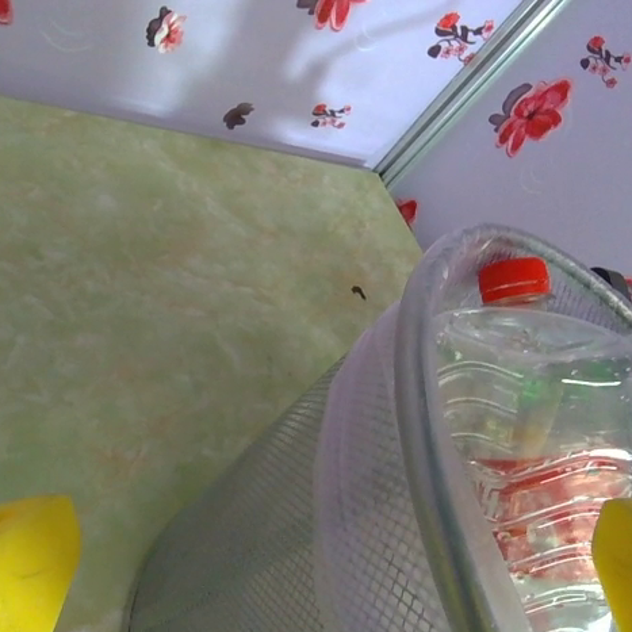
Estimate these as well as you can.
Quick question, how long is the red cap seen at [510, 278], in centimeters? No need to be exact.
roughly 3cm

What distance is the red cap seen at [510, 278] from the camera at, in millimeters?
roughly 235mm

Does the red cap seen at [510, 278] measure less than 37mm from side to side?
yes

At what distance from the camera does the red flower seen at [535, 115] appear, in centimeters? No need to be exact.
roughly 73cm

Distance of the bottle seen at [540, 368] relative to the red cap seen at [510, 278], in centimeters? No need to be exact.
roughly 4cm

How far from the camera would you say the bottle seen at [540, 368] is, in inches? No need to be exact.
roughly 8in

